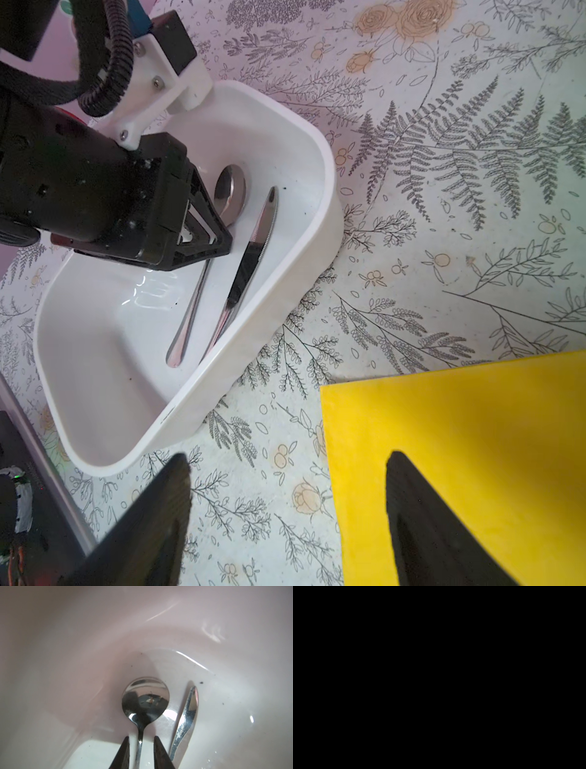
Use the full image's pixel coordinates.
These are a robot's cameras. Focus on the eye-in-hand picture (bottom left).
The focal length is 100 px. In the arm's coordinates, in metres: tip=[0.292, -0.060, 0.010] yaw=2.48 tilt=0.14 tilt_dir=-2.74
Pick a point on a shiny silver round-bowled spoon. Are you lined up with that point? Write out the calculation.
Shiny silver round-bowled spoon: pixel (145, 700)
Spot straight below the gripper: (141, 740)
Gap right in the image ≈ 0.003 m
Gap up in the image ≈ 0.040 m
Image right, in the arm's axes = (cos(yaw), sin(yaw)) = (cos(2.48), sin(2.48)) = (-0.789, 0.614)
Image up, in the arm's axes = (-sin(yaw), cos(yaw)) = (-0.614, -0.789)
Move = gap right × image right + gap up × image up = 0.003 × (-0.789, 0.614) + 0.040 × (-0.614, -0.789) = (-0.027, -0.030) m
New position = tip + move = (0.292, -0.060) + (-0.027, -0.030) = (0.265, -0.090) m
Distance to move = √((-0.027)² + (-0.030)²) = 0.040 m
Lined up (within 0.02 m)? 0.040 ≥ 0.02, so no
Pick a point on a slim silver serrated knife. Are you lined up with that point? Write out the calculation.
Slim silver serrated knife: pixel (188, 712)
Spot straight below the gripper: (141, 740)
Gap right in the image ≈ 0.041 m
Gap up in the image ≈ 0.027 m
Image right, in the arm's axes = (cos(yaw), sin(yaw)) = (cos(2.48), sin(2.48)) = (-0.789, 0.614)
Image up, in the arm's axes = (-sin(yaw), cos(yaw)) = (-0.614, -0.789)
Move = gap right × image right + gap up × image up = 0.041 × (-0.789, 0.614) + 0.027 × (-0.614, -0.789) = (-0.049, 0.004) m
New position = tip + move = (0.292, -0.060) + (-0.049, 0.004) = (0.243, -0.056) m
Distance to move = √((-0.049)² + 0.004²) = 0.049 m
Lined up (within 0.02 m)? 0.049 ≥ 0.02, so no
